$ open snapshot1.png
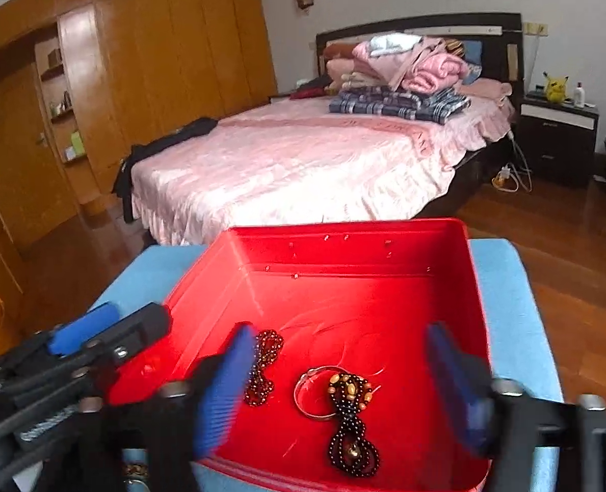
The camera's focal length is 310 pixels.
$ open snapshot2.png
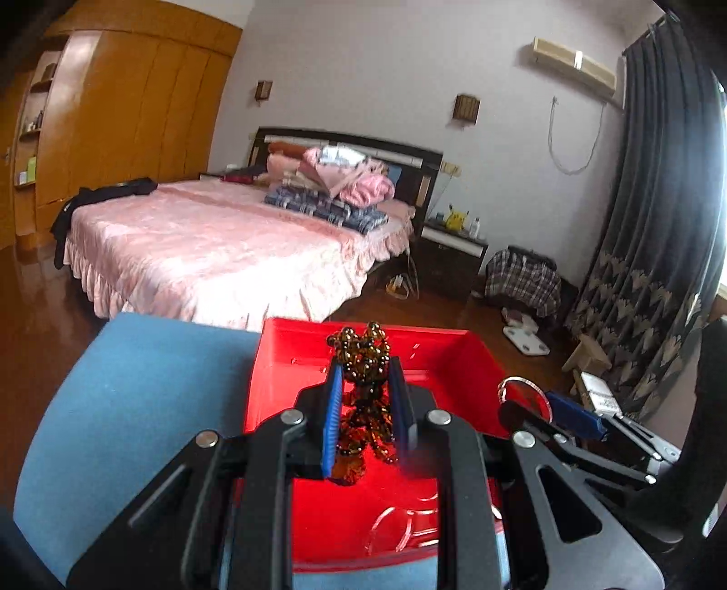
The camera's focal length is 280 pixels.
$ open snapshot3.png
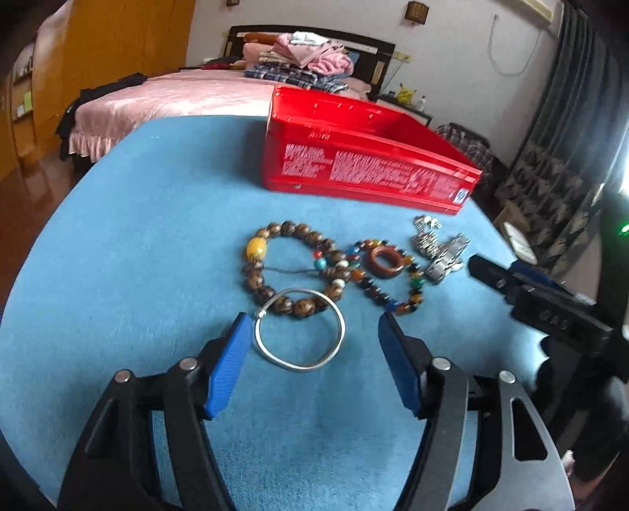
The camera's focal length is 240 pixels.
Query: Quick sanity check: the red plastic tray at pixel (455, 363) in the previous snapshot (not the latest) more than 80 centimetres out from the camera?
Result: No.
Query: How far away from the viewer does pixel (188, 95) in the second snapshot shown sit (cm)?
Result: 205.6
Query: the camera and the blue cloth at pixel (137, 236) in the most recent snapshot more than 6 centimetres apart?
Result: Yes.
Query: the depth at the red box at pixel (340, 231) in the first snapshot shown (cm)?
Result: 30.4
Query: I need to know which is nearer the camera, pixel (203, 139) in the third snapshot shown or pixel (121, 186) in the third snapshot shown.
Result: pixel (121, 186) in the third snapshot shown
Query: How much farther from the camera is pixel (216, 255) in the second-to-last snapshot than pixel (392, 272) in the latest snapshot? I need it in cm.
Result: 47.5
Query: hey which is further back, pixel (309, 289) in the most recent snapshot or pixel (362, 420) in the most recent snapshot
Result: pixel (309, 289) in the most recent snapshot
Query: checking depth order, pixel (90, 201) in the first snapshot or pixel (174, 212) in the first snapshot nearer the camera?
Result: pixel (174, 212) in the first snapshot
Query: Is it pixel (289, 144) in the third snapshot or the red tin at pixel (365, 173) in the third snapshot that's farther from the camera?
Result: red tin at pixel (365, 173) in the third snapshot
